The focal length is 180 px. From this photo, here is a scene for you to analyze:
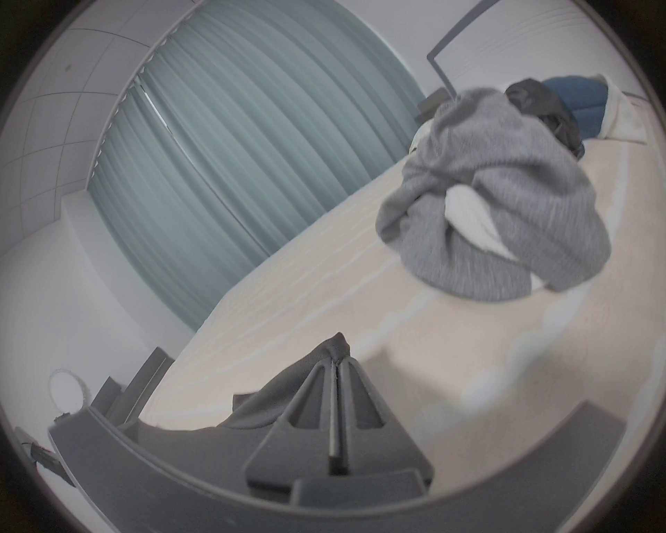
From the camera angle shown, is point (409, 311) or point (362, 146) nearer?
point (409, 311)

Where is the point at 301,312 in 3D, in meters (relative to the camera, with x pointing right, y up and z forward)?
(-0.043, -0.065, 0.247)

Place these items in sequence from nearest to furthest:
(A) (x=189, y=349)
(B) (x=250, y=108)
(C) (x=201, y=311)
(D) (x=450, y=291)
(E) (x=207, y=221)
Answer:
(D) (x=450, y=291) → (A) (x=189, y=349) → (B) (x=250, y=108) → (E) (x=207, y=221) → (C) (x=201, y=311)

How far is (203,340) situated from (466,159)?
82.0 cm

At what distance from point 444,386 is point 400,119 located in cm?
157.6

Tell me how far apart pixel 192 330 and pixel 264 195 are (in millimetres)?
1965

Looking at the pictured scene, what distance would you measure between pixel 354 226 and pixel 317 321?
269 mm

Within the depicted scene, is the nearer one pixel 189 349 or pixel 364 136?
pixel 189 349

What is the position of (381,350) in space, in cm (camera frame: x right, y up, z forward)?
(3.6, -6.2, 12.3)

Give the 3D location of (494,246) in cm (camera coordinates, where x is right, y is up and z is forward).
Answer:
(10.6, 1.3, 9.2)

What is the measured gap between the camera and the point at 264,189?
1222mm

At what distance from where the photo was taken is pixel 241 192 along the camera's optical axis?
122.1 centimetres

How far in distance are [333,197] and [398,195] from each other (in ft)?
3.713

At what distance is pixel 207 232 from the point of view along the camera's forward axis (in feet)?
4.435

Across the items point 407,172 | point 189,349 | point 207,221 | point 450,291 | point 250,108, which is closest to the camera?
point 450,291

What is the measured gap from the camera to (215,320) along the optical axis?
27.08 inches

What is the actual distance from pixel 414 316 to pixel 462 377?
0.191 ft

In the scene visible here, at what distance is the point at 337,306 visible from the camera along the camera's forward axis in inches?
8.02

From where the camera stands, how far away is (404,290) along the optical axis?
15.4 cm

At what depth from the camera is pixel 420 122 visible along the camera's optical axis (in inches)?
41.24

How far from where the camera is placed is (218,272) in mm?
1518

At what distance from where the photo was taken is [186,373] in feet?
1.259

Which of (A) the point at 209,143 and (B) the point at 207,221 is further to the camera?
(B) the point at 207,221
